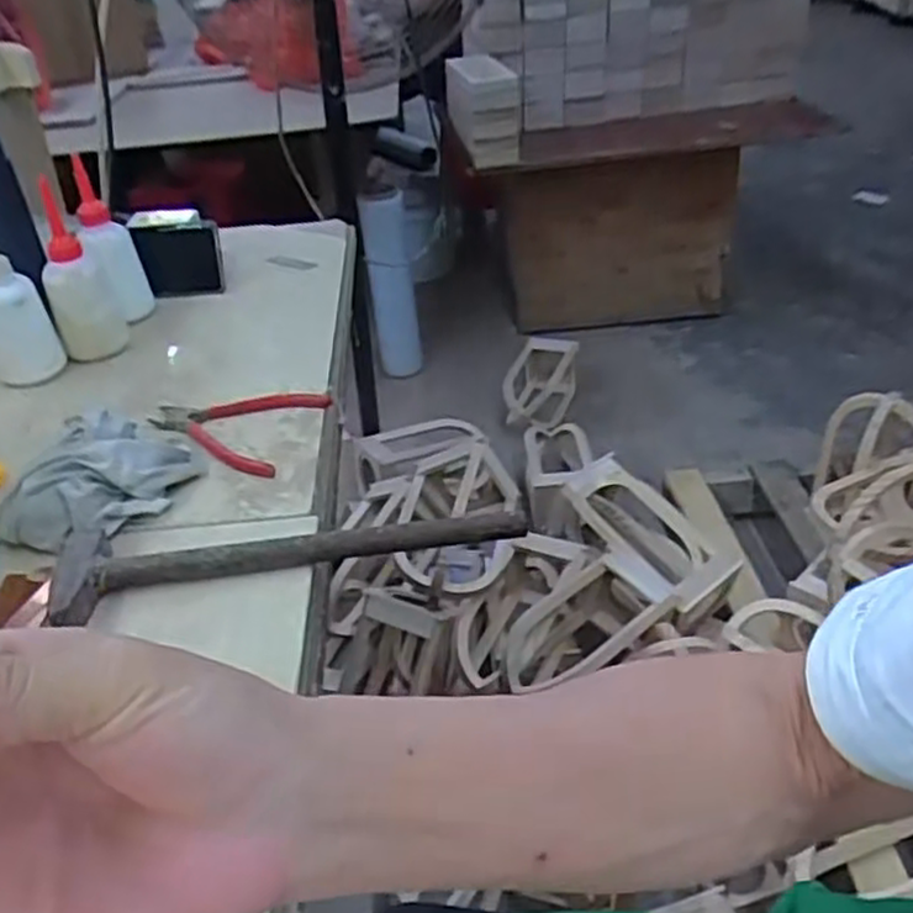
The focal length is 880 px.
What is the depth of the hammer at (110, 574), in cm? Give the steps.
Opposite edges: (57, 559), (524, 534)
Real size across the line of sight ≈ 32.0 cm
Size in pixels = √((524 - 57)² + (559 - 534)²) = 468 px
Depth = focal length · real size / size in pixels = 880 · 32.0 / 468 = 60.2 cm
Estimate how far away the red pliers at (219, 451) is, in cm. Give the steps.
Opposite edges: (149, 422), (332, 402)
Real size across the line of sight ≈ 15.6 cm
Size in pixels = √((332 - 149)² + (422 - 402)²) = 184 px
Depth = focal length · real size / size in pixels = 880 · 15.6 / 184 = 74.6 cm
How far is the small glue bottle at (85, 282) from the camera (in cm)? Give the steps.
Opposite edges: (39, 176), (121, 351)
Real size across the line of sight ≈ 18.7 cm
Size in pixels = √((121 - 39)² + (351 - 176)²) = 193 px
Depth = focal length · real size / size in pixels = 880 · 18.7 / 193 = 85.3 cm
